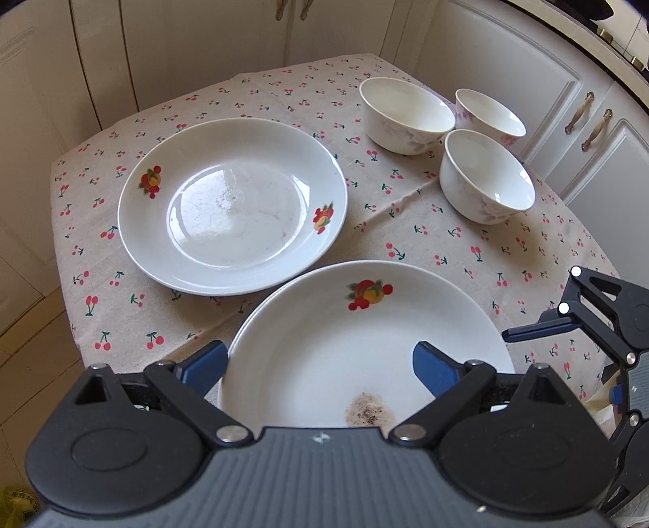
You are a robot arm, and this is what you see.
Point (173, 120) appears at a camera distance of 29.0 centimeters.
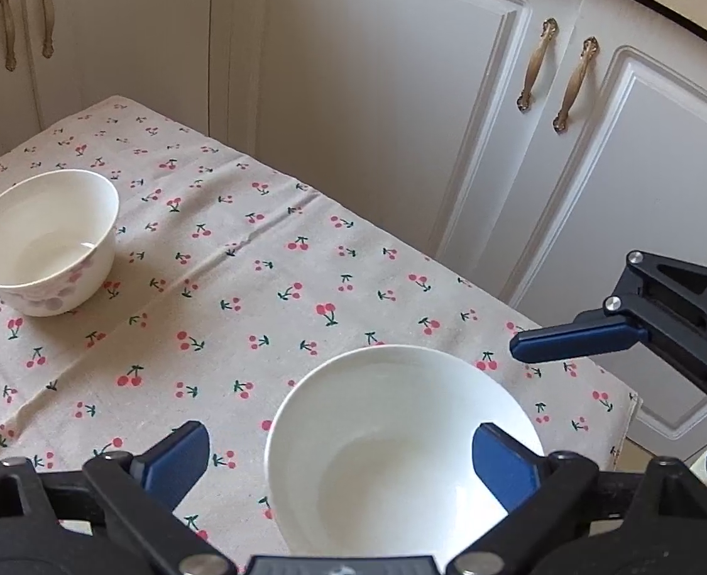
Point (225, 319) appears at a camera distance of 28.2 centimeters.
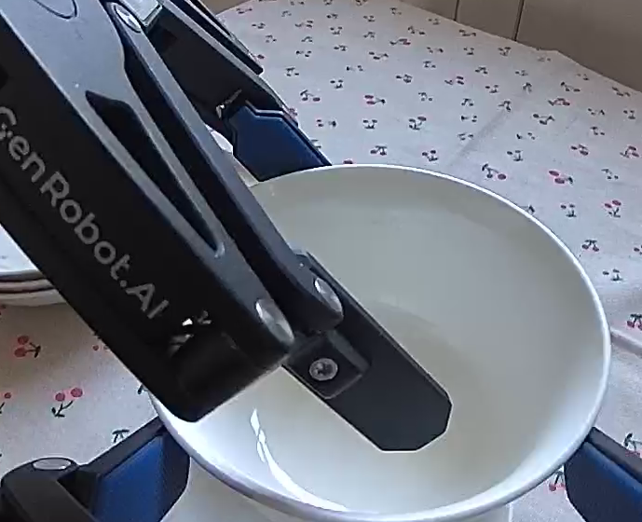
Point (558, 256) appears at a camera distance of 16.2 centimeters.
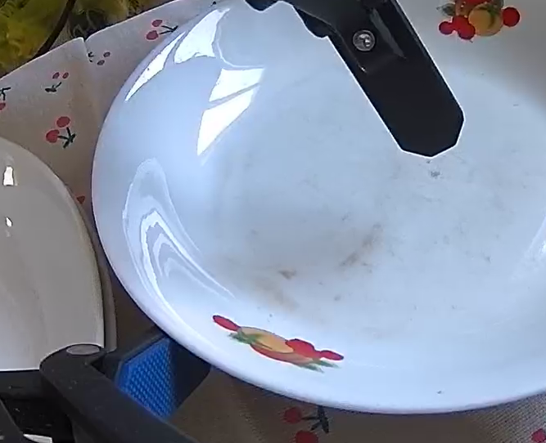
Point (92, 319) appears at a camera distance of 14.5 centimeters.
